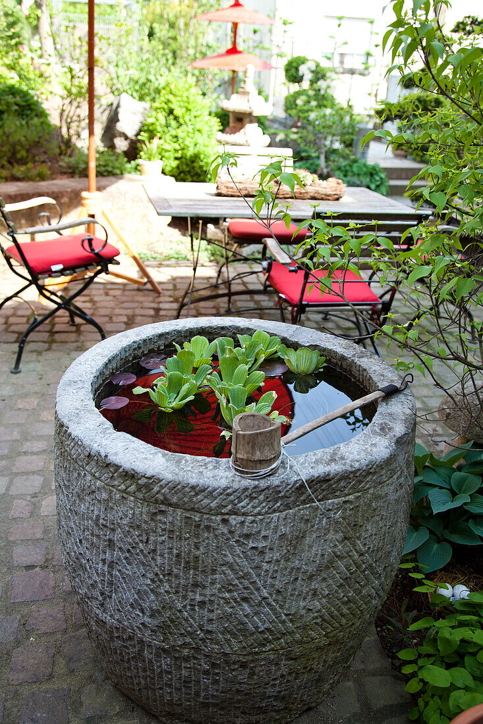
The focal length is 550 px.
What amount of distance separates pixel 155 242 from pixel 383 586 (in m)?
5.42

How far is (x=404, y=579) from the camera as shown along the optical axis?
219 centimetres

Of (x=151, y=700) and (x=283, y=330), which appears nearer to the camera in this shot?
(x=151, y=700)

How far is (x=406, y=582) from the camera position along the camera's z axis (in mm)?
2174

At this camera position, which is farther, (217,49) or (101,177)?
(217,49)

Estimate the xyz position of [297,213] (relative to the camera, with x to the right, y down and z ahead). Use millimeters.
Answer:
(403, -1069, 3938)

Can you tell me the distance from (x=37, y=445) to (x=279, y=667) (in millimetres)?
1974

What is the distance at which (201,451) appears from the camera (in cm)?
168

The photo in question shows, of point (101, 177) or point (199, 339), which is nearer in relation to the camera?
point (199, 339)

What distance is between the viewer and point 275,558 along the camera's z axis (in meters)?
1.30

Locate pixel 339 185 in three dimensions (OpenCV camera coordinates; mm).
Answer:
(826, -1482, 4602)

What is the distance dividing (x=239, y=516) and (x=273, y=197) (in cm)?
96

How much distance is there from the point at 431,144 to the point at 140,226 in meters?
4.71

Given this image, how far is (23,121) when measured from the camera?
7.02 m

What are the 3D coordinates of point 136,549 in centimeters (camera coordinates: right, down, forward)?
(-26, 46, 134)

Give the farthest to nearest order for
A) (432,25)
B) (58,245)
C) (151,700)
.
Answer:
(58,245)
(151,700)
(432,25)

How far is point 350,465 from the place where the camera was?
1331 mm

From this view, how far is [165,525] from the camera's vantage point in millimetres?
1286

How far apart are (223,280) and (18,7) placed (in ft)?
54.6

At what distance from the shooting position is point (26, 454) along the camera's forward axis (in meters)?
2.91

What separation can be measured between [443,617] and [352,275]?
2.52 m

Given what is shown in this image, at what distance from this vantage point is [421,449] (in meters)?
2.41

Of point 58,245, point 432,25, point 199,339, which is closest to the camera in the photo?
point 432,25
